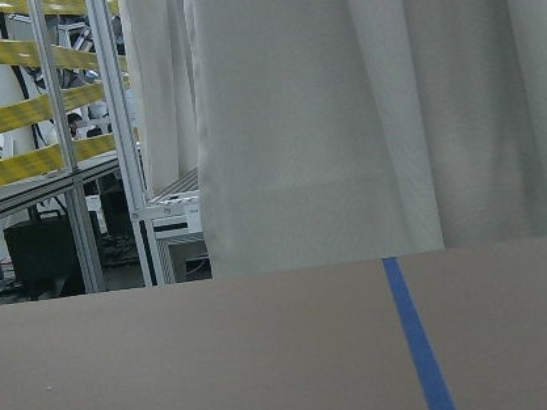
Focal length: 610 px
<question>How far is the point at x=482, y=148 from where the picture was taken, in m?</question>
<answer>Estimated at 0.993 meters.</answer>
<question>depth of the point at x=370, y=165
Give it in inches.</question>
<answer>I'd say 39.3 inches.</answer>
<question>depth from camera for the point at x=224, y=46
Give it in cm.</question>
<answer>Roughly 98.5 centimeters from the viewpoint.</answer>
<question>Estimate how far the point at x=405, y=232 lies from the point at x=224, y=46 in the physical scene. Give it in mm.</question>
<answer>416 millimeters</answer>
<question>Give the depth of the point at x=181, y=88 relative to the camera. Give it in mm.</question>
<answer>The point at x=181, y=88 sits about 1409 millimeters away.</answer>
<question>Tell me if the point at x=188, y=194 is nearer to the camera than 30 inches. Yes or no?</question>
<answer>no</answer>
